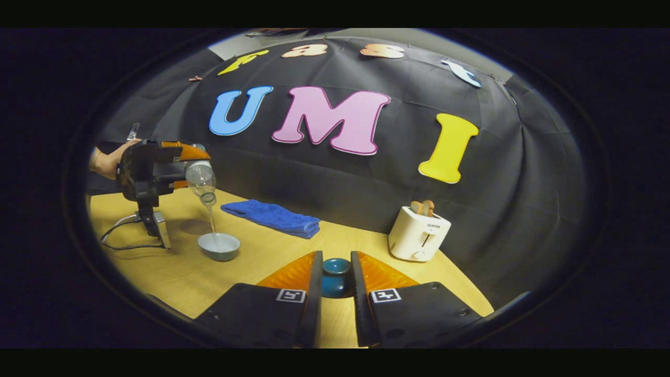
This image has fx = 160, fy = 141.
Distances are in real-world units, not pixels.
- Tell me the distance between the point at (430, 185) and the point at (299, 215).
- The distance is about 48 cm.
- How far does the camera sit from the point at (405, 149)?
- It's roughly 46 cm from the lens.
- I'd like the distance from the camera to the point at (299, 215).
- Looks like 55 cm.
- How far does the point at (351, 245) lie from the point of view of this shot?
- Looks like 44 cm.
